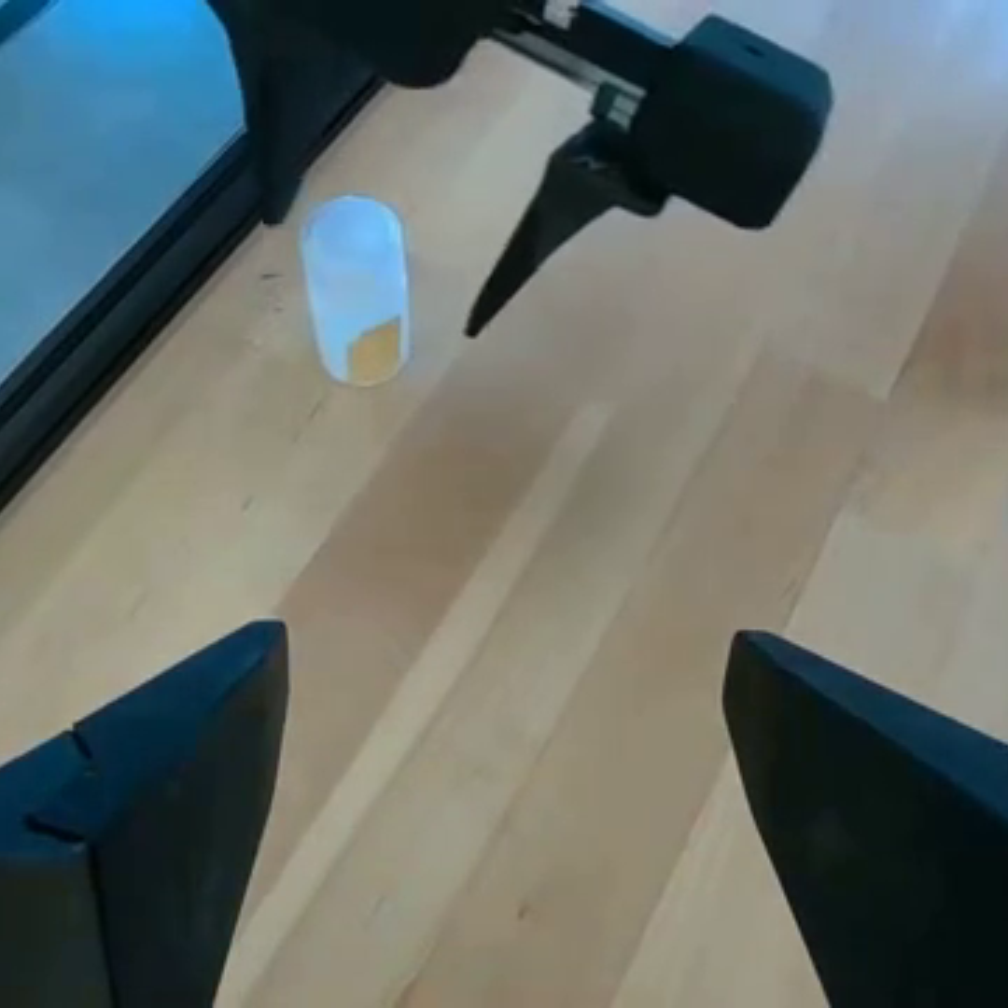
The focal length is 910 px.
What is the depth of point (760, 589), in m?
0.293
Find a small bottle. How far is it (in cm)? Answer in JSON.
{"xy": [354, 261], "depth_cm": 27.4}
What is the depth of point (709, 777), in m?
0.267
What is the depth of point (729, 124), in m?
0.201
